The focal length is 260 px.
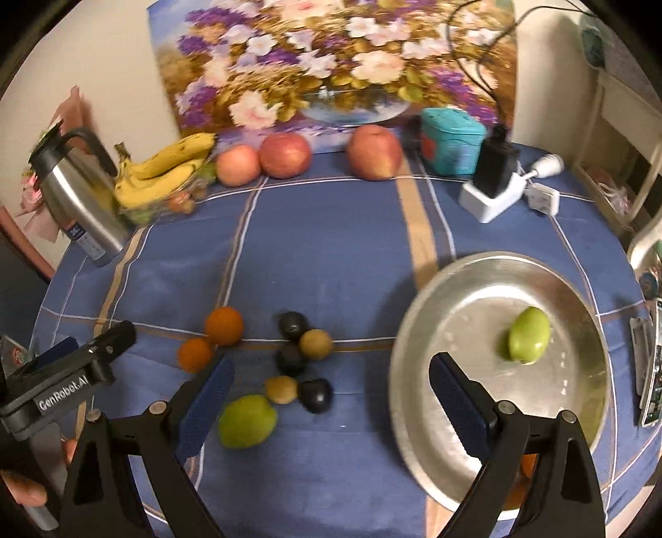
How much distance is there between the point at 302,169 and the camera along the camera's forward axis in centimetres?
34.0

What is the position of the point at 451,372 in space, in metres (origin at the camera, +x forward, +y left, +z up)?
(0.087, -0.048, -0.034)

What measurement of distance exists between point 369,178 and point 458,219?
12.7 centimetres

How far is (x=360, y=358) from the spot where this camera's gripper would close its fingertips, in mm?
82

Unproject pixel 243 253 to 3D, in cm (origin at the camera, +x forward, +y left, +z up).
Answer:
(28.3, 10.1, 3.6)

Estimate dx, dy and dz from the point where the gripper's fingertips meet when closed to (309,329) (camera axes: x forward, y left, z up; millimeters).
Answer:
(88, 19, -2)

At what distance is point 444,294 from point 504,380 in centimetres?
9.8

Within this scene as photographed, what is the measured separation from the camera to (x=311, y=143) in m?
0.369

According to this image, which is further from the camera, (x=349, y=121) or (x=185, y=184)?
(x=349, y=121)

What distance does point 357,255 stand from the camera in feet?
0.843

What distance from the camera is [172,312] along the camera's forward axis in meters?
0.253

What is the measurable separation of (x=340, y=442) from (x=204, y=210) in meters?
0.354

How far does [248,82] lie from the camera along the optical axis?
28.6 cm

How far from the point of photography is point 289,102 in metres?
0.315

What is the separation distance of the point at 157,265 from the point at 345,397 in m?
0.300

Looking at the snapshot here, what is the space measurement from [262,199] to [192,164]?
13.6 cm

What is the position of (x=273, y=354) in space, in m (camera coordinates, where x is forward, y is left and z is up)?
(0.215, 0.050, -0.062)

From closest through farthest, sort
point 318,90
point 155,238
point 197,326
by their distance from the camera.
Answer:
point 197,326 → point 318,90 → point 155,238

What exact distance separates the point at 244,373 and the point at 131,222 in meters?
0.382

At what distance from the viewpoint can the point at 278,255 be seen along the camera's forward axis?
0.273m

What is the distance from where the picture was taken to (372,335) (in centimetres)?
21.2

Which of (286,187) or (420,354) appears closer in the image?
(420,354)

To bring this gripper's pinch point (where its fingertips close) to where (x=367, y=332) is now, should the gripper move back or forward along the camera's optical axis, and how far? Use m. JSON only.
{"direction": "forward", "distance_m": 0.086}

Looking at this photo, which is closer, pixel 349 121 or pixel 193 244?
pixel 193 244

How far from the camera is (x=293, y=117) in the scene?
0.336 metres

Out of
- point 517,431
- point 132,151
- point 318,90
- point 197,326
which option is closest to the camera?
point 517,431

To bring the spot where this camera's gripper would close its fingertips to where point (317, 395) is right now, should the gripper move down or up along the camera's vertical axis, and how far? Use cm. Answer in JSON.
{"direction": "down", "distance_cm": 4.5}
